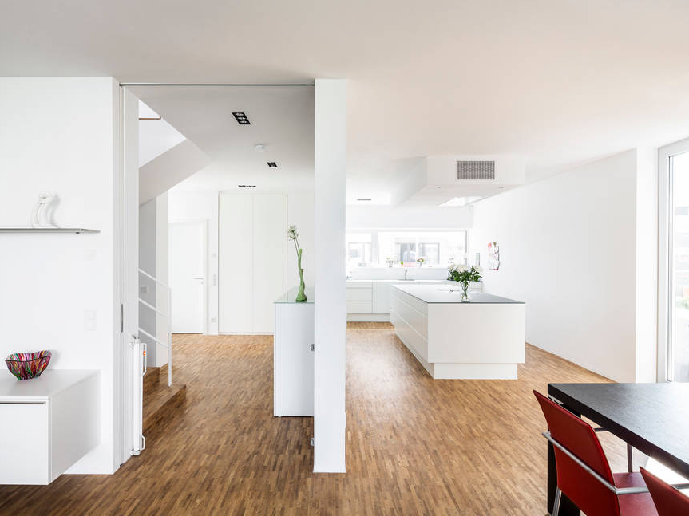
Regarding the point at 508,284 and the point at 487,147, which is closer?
the point at 487,147

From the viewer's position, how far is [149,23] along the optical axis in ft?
7.18

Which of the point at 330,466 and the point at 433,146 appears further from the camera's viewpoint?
the point at 433,146

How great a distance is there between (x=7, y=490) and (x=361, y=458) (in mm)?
2227

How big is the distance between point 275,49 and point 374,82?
2.59 feet

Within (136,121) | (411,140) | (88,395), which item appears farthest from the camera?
(411,140)

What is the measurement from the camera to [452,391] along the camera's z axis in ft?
15.6

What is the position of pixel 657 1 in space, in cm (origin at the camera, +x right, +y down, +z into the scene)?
(142, -117, 206)

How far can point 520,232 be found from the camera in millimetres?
7653

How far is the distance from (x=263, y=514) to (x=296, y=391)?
1.52 metres

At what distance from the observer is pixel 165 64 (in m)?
2.69

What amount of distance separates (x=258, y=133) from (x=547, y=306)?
503 cm

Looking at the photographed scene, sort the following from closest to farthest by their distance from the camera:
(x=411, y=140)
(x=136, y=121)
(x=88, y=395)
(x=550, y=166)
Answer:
(x=88, y=395)
(x=136, y=121)
(x=411, y=140)
(x=550, y=166)

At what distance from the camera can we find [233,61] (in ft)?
8.69

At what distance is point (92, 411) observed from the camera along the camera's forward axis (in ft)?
9.06

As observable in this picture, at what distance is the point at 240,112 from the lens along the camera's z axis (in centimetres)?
359

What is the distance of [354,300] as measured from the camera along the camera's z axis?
30.7ft

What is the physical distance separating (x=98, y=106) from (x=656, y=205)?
5.51m

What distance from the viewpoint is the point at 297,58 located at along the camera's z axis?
2607 mm

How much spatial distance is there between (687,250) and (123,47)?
17.7 feet

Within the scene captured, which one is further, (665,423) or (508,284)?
(508,284)

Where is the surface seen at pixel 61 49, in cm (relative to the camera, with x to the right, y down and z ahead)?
(-159, -117, 244)

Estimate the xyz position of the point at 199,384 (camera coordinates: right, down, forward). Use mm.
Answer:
(-1619, 1412, 4860)
